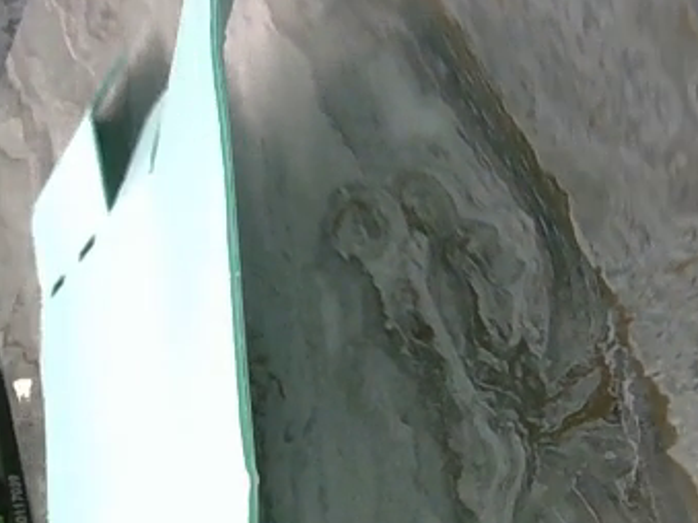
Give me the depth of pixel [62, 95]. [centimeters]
40.6 centimeters
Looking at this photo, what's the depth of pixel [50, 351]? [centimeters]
36.1 centimeters
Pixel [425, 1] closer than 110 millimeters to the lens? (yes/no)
no
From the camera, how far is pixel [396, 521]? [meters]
0.207 meters
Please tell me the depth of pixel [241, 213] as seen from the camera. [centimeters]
27.2 centimeters
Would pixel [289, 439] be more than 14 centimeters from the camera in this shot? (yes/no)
yes
